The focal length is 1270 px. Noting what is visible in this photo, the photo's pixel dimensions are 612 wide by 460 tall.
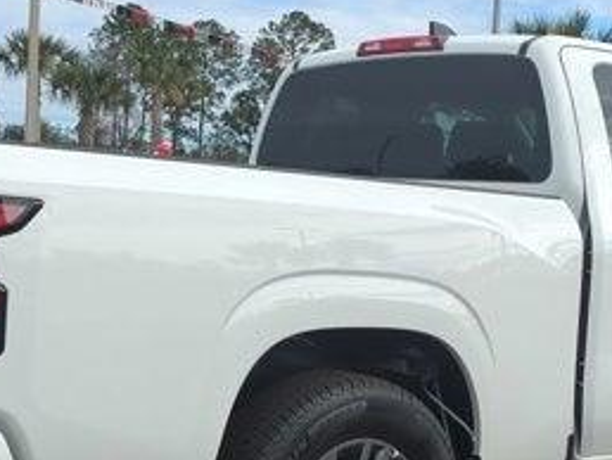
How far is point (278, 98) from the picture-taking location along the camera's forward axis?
519cm

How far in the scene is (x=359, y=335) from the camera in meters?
3.49

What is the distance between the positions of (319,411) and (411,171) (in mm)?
1483

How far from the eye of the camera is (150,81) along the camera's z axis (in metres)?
58.3

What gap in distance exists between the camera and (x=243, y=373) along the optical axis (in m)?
3.12

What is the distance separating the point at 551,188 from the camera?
4065 millimetres

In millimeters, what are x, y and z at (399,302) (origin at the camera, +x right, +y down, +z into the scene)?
(252, 196, 3406)

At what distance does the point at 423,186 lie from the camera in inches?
143

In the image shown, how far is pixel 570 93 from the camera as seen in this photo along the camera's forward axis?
4166 mm

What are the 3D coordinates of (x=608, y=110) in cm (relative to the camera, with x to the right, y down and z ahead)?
(101, -40, 427)

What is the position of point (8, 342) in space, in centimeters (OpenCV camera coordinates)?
(-65, 25, 276)

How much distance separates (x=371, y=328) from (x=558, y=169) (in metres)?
1.02

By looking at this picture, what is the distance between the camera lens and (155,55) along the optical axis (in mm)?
58021

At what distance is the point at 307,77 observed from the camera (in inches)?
200
